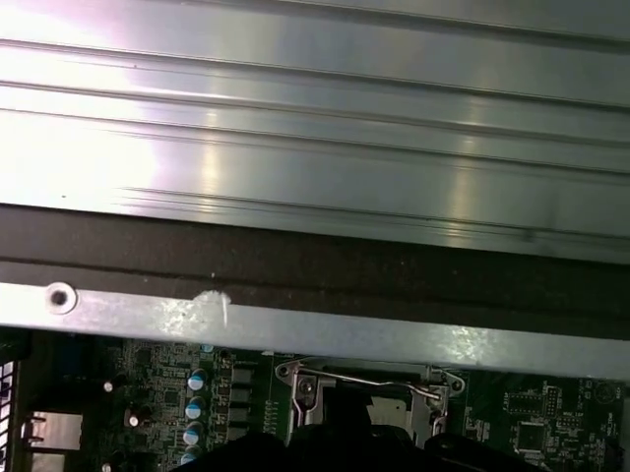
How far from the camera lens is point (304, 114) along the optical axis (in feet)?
0.755

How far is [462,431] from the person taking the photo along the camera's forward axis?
21.2cm

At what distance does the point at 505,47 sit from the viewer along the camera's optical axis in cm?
23.1

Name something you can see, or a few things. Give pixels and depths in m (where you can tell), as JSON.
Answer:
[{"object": "green circuit board", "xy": [149, 393], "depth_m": 0.206}, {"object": "ribbed silver worktop", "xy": [315, 128], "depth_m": 0.231}, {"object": "wire lever", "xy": [369, 383]}]

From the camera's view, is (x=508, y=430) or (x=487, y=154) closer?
(x=508, y=430)

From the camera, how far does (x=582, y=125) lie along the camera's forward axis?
0.234 meters

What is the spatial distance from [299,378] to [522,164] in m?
0.182

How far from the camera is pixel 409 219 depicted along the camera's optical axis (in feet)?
0.776

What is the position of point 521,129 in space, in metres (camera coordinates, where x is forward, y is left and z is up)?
(0.233, -0.125, 0.068)

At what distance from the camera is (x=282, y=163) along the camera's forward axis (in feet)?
0.765

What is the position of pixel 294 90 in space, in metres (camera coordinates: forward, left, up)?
(0.229, 0.011, 0.089)

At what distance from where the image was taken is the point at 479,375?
0.695 feet

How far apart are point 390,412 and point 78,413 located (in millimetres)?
150

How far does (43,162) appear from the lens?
0.758 feet

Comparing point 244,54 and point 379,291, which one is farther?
point 244,54

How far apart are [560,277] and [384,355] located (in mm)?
30

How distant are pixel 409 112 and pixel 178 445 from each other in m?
0.228
